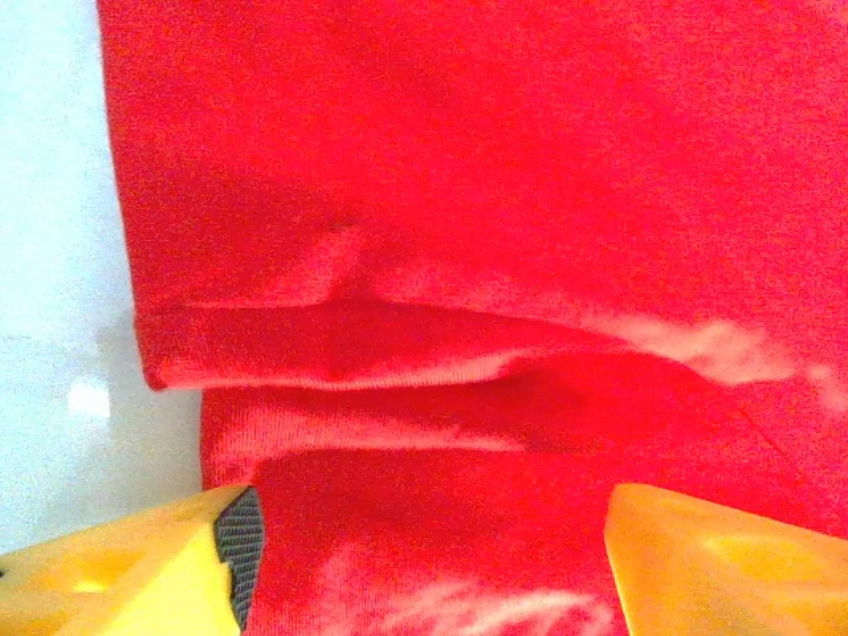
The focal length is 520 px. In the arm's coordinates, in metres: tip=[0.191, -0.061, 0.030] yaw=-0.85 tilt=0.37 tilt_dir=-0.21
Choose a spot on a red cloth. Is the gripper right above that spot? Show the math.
Red cloth: at (484, 264)
Spot straight below the gripper: (402, 454)
Offset right in the picture ≈ 0.016 m
Offset up in the picture ≈ 0.041 m
Picture right, in the arm's axes = (cos(yaw), sin(yaw)) = (cos(-0.85), sin(-0.85)) = (0.660, -0.751)
Picture up, in the arm's axes = (-sin(yaw), cos(yaw)) = (0.751, 0.660)
Move = offset right · picture right + offset up · picture up = 0.016 · (0.660, -0.751) + 0.041 · (0.751, 0.660) = (0.041, 0.015) m
Target = tip + move = (0.191, -0.061) + (0.041, 0.015) = (0.232, -0.046) m
Distance to move = √(0.041² + 0.015²) = 0.044 m
Lined up (within 0.02 m)? 0.044 ≥ 0.02, so no
